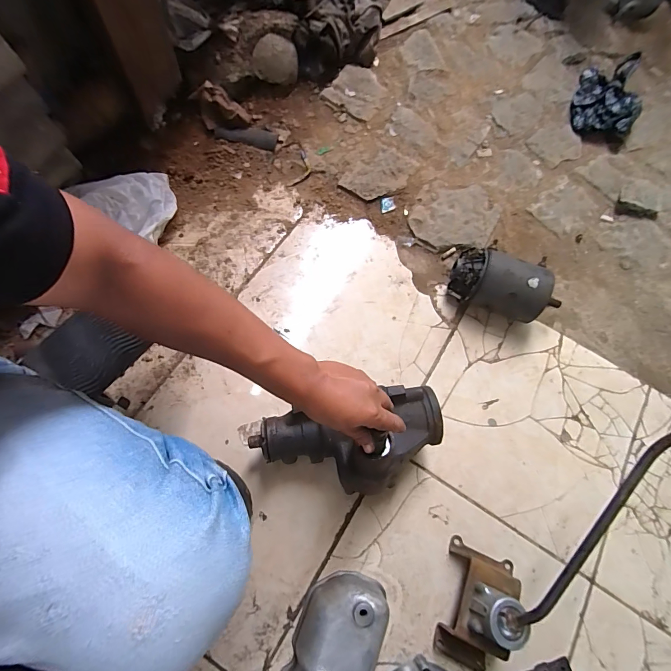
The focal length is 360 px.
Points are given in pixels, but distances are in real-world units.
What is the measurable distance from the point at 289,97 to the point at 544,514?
988 mm

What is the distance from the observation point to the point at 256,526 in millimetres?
579

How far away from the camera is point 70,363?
0.433 metres

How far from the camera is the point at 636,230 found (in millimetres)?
800

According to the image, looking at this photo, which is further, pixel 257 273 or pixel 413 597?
pixel 257 273

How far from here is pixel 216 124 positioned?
2.522 ft

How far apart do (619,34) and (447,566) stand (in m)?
1.391

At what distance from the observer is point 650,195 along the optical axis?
0.796 m

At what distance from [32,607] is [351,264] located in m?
0.661

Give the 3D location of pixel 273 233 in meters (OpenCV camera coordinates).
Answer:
(-0.129, -0.214, 0.756)

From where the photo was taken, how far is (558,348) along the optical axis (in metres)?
0.726

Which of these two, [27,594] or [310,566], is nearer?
[27,594]

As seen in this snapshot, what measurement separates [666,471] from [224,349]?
0.814 meters

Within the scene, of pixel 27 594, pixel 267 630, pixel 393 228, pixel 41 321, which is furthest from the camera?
pixel 393 228

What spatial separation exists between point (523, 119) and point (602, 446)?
2.479ft

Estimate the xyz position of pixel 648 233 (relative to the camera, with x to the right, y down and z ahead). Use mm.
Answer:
(692, -225, 799)

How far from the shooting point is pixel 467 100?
0.872 m

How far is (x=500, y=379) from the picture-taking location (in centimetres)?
69.8

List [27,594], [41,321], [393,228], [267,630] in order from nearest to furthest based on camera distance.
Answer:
[27,594] → [267,630] → [41,321] → [393,228]

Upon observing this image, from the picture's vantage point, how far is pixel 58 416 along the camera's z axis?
0.874ft

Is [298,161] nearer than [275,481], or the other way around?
[275,481]

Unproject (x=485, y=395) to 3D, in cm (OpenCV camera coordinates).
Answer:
(28.4, 11.4, 68.6)

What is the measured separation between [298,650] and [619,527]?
0.567 m
